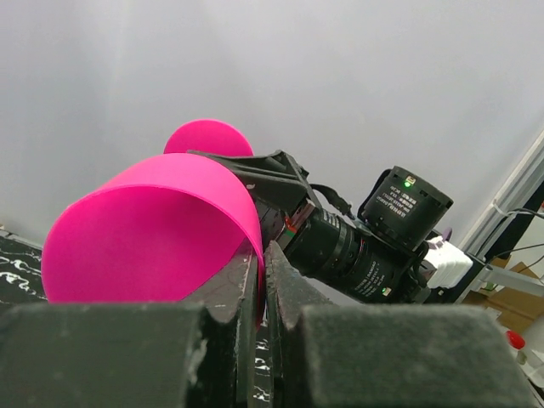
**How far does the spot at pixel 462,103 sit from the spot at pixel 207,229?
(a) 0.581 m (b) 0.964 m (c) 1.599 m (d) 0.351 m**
a

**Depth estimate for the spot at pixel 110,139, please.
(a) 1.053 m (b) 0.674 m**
b

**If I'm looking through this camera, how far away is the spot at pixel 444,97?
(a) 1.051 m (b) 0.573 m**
b

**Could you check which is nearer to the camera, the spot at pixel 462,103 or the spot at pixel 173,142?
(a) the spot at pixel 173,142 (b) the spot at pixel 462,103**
a

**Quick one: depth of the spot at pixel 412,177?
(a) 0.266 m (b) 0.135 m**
a

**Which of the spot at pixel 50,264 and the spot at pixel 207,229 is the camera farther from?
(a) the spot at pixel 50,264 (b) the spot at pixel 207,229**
b

